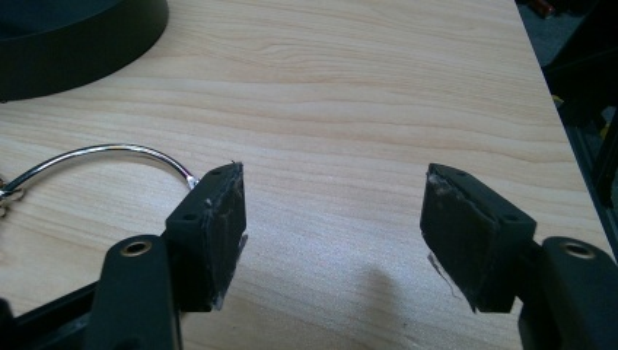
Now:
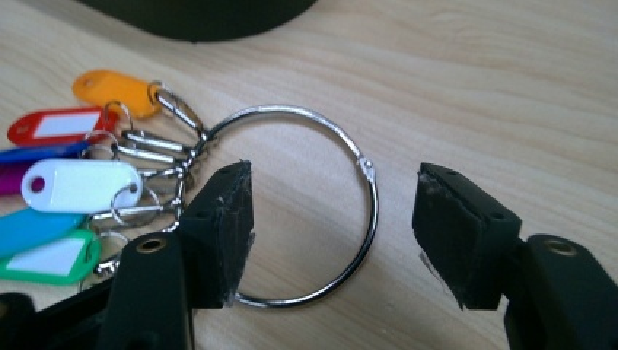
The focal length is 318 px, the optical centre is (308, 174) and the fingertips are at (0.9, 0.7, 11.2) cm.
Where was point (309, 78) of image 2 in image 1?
[139, 116]
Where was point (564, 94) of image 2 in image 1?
[383, 94]
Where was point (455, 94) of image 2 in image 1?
[287, 108]
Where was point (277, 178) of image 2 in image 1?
[99, 219]
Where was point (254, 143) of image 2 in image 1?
[71, 189]
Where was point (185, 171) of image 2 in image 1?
out of view
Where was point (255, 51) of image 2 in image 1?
[79, 101]
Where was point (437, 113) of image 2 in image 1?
[272, 126]
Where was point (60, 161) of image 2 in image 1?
out of view
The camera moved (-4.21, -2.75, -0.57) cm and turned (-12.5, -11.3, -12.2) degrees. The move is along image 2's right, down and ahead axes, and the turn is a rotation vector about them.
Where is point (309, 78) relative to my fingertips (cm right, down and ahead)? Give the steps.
In image 1: (139, 116)
Lens distortion: small
Corrected for the turn = (139, 116) rotated by (12.5, 11.3, 12.2) degrees = (226, 19)
Shift in x = 226 - 309 = -83 px
Pixels from centre = 226 - 308 = -82 px
Depth = (focal length × move right - pixels from centre × move ahead) / shift = (318 × (-4.21) - (-82) × (-0.57)) / (-83) = (-1338.78 - 46.74) / (-83) = -1385.52 / (-83) = 16.7 cm
Right of the camera = (x - centre x) × depth / focal length = (309 - 308) × 16.7 / 318 = 0.1 cm
Down from the camera = (y - centre y) × depth / focal length = (78 - 174) × 16.7 / 318 = -5.0 cm
Offset = (right, down, depth) - fingertips = (0.1, -5.0, 16.7) - (0.9, 0.7, 11.2) = (-0.8, -5.7, 5.5) cm
Between the fingers? no
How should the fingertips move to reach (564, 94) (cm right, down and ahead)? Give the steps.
In image 1: (383, 94)
Lens distortion: small
Corrected for the turn = (383, 94) rotated by (12.5, 11.3, 12.2) degrees = (489, 34)
Shift in x = 489 - 564 = -75 px
Pixels from centre = 489 - 308 = 181 px
Depth = (focal length × move right - pixels from centre × move ahead) / shift = (318 × (-4.21) - 181 × (-0.57)) / (-75) = (-1338.78 - (-103.17)) / (-75) = -1235.61 / (-75) = 16.5 cm
Right of the camera ≈ 13.5 cm
Down from the camera ≈ -4.2 cm
Offset = (right, down, depth) - fingertips = (13.5, -4.2, 16.5) - (0.9, 0.7, 11.2) = (12.6, -4.9, 5.3) cm
Between the fingers? no
